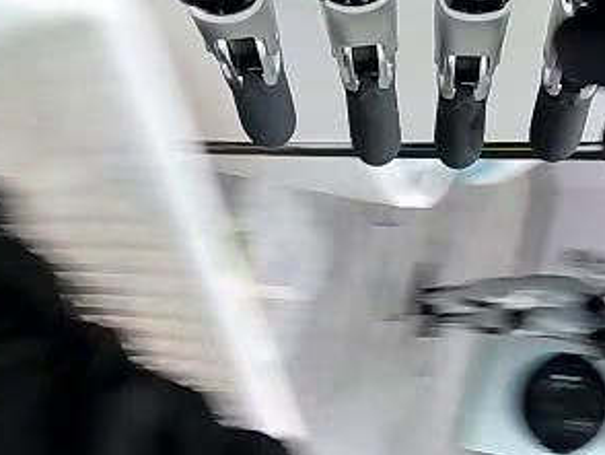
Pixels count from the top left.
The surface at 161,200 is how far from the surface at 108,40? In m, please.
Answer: Roughly 0.061 meters in a straight line.
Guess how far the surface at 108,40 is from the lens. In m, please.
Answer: The camera is 0.241 meters from the surface at 108,40.
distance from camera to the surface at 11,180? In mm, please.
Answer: 286 millimeters or so.
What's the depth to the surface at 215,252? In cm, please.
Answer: Roughly 28.7 centimeters from the viewpoint.
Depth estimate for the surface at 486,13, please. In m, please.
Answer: Around 0.111 meters.
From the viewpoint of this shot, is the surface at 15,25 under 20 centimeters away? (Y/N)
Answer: N
